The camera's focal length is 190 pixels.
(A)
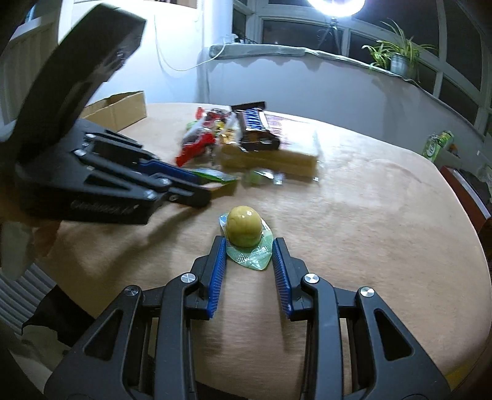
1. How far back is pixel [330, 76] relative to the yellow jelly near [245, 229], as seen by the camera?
47.4 cm
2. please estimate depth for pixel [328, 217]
15.2 cm
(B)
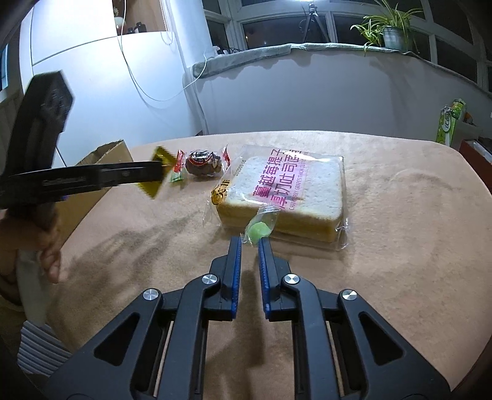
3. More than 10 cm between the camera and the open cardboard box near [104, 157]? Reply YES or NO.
YES
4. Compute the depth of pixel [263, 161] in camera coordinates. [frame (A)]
19.2 cm
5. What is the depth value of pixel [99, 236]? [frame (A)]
12.2 cm
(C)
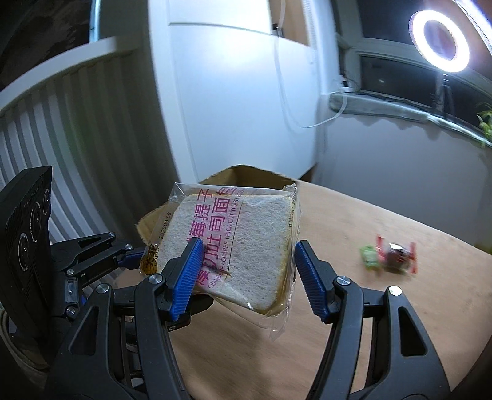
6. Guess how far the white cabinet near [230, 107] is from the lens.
38.3 cm
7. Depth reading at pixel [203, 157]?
37.0 cm
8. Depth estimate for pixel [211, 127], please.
36.3 cm
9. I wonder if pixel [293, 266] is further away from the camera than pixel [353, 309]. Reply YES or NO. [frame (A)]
YES
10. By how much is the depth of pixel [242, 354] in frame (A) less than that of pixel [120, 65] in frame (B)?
31.5 cm
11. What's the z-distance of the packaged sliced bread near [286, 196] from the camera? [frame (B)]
14.6 cm
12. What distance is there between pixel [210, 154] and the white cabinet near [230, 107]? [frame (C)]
11.4 cm
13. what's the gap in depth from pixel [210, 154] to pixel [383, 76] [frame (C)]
52.8 cm
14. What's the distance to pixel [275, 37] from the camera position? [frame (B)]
103.8 cm
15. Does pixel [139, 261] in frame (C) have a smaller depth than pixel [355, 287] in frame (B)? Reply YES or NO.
NO
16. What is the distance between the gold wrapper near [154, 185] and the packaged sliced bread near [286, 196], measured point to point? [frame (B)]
12.3 cm
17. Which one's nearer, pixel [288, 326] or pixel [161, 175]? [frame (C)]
Pixel [288, 326]
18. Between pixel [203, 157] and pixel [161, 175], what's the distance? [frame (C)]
13.0 cm
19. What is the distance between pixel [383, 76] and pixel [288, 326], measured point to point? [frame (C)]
157.0 cm
